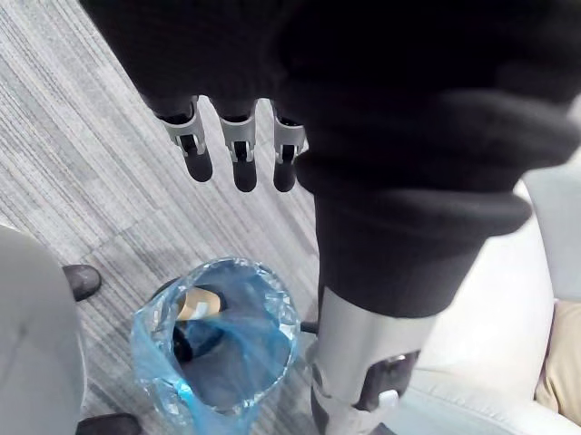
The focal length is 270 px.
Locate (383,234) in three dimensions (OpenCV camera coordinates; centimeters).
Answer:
(1.9, 0.2, 5.9)

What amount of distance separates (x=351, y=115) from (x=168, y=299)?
37.1 cm

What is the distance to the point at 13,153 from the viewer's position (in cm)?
46.8

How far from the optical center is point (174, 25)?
55 millimetres

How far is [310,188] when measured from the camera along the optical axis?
6.7cm

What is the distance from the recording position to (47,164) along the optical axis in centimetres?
49.4

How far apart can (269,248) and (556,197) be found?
0.786m

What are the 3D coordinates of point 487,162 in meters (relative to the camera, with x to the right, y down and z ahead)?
(0.034, -0.011, 0.049)

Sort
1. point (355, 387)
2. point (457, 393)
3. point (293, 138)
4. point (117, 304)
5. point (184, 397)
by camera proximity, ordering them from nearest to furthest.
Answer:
1. point (355, 387)
2. point (293, 138)
3. point (184, 397)
4. point (457, 393)
5. point (117, 304)

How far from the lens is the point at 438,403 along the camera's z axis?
0.419 meters

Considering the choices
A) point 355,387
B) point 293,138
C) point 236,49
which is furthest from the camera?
point 293,138

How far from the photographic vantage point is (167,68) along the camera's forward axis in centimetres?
6.7

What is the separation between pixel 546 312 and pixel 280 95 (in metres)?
0.984

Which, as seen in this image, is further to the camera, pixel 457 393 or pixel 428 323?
pixel 457 393

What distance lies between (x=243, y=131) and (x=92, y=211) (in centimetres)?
52.7

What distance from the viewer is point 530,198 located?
76.9 centimetres

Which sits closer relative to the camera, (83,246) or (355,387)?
(355,387)

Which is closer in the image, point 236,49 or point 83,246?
point 236,49

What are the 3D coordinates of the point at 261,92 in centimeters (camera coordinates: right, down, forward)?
(-0.9, -3.3, 6.8)

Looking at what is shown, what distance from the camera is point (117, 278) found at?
20.93 inches

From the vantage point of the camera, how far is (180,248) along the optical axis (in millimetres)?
600

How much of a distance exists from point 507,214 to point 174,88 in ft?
0.280

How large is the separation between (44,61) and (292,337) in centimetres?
68.0
